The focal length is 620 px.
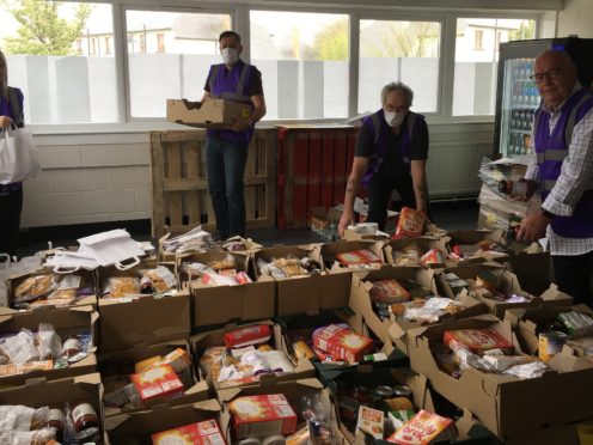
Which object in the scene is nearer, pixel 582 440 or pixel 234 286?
pixel 582 440

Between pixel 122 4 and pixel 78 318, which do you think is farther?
pixel 122 4

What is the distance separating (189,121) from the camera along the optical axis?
4.52 metres

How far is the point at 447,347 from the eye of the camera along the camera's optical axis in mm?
2063

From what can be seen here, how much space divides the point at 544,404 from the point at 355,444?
54cm

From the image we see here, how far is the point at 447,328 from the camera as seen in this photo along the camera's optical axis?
2.11 m

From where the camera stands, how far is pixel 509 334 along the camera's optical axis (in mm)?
2072

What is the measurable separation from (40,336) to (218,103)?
8.59 ft

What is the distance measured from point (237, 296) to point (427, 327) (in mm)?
708

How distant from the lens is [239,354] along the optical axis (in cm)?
216

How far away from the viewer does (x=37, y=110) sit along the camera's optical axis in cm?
554

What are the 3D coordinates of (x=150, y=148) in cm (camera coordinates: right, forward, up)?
(-131, 558, 66)

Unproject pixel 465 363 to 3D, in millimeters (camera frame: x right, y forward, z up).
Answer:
(516, 1896, -429)

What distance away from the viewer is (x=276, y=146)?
19.9 ft

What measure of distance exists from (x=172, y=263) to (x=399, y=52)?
4882mm

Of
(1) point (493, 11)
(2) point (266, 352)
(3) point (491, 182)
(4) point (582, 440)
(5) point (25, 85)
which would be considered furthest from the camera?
(1) point (493, 11)

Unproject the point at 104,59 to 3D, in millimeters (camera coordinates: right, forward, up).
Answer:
(-1738, 5669, 1479)

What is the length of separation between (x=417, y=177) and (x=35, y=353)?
2.25 m

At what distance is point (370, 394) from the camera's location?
76.2 inches

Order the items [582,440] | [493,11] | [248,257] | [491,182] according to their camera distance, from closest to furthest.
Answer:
[582,440], [248,257], [491,182], [493,11]

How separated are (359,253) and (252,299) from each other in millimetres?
694

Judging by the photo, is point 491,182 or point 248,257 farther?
point 491,182

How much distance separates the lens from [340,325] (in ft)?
7.80
